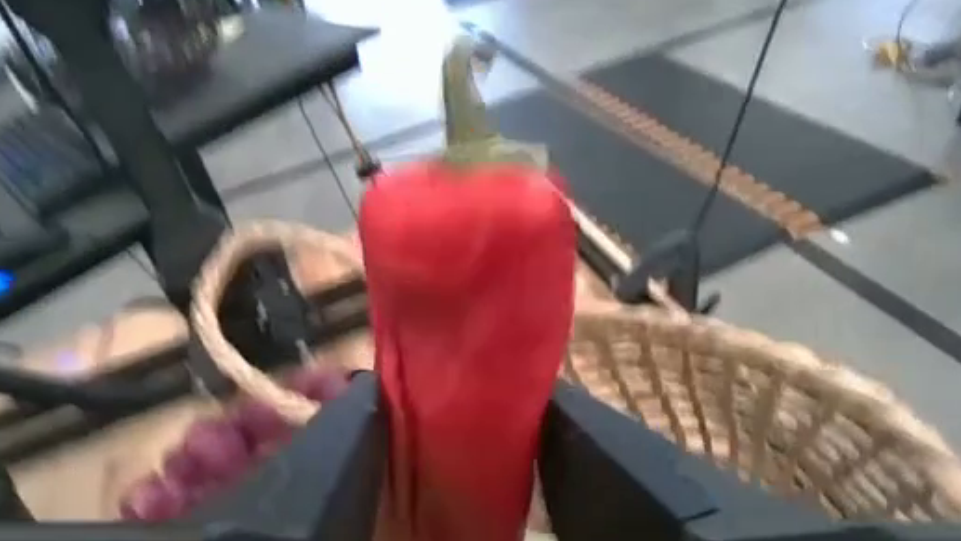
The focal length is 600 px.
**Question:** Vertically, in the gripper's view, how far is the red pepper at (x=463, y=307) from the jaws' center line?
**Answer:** 2.7cm up.

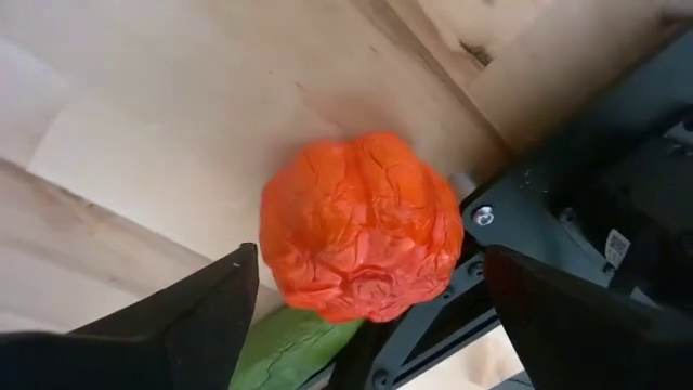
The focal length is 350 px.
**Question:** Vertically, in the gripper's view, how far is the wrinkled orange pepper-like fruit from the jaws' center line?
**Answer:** 0.8cm up.

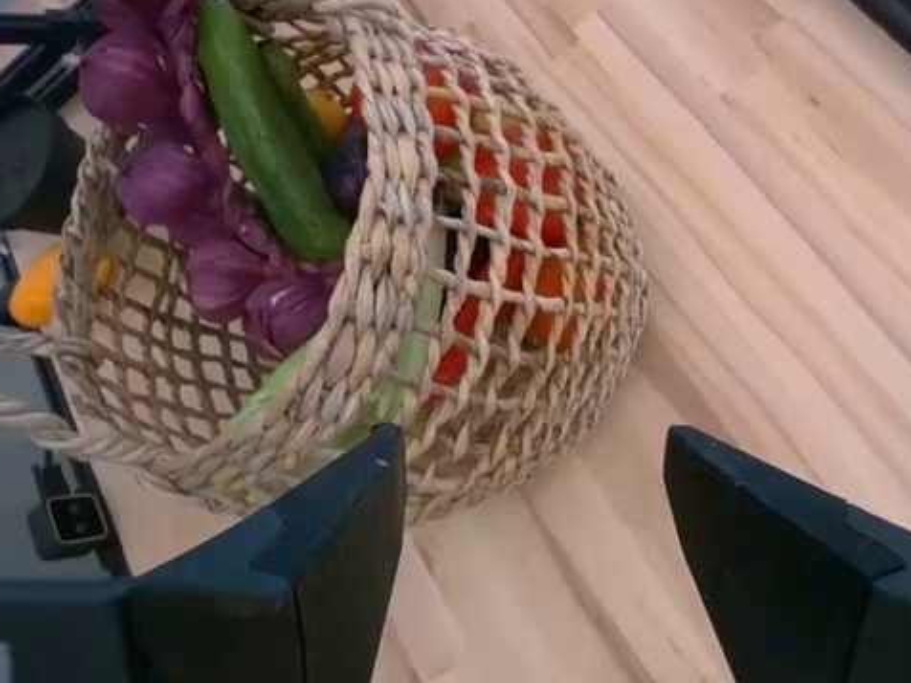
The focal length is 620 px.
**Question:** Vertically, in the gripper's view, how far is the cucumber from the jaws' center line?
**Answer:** 4.7cm up.

